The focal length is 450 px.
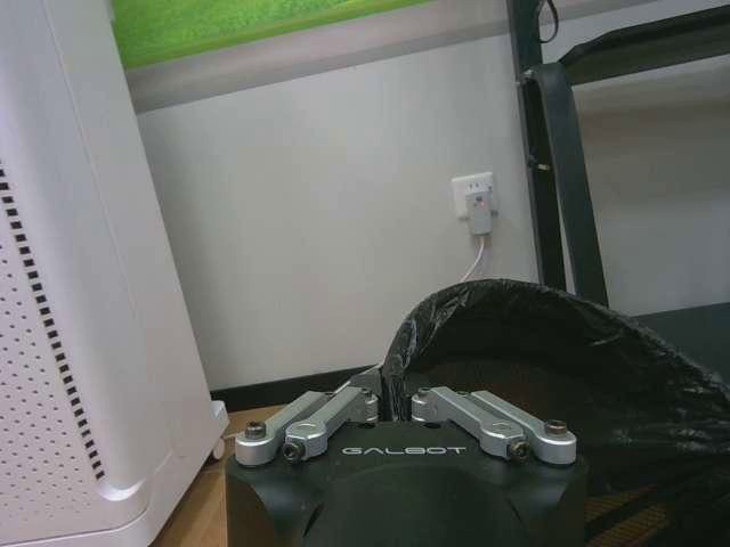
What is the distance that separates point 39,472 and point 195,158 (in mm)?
626

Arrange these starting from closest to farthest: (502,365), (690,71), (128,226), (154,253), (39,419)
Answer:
1. (502,365)
2. (39,419)
3. (128,226)
4. (154,253)
5. (690,71)

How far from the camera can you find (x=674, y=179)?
90.5 cm

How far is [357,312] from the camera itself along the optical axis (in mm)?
986

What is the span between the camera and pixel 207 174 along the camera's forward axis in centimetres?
93.5

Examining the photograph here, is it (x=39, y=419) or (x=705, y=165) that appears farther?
(x=705, y=165)

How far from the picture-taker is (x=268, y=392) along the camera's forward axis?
1025mm

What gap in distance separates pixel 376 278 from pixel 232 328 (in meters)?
0.344

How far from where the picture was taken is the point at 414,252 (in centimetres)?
95.4

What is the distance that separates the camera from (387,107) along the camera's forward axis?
89.6cm

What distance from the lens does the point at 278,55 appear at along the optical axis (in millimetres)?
882

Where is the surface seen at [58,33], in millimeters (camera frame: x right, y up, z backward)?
(-384, 309, -556)

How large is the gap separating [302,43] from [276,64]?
65 millimetres

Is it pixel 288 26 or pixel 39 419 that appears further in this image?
pixel 288 26

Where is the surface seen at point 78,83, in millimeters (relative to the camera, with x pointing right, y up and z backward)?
(-375, 257, -578)

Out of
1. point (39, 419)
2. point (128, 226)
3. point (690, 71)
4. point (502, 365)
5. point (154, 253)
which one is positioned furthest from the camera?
point (690, 71)

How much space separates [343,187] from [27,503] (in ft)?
2.318

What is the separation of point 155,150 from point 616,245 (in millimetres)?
983

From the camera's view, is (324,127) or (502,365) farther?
(324,127)

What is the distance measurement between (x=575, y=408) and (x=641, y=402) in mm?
41

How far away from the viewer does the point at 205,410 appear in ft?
2.551

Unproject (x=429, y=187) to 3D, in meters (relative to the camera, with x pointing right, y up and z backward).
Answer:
(0.130, 0.192, -0.925)

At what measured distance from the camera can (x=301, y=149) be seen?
919 mm
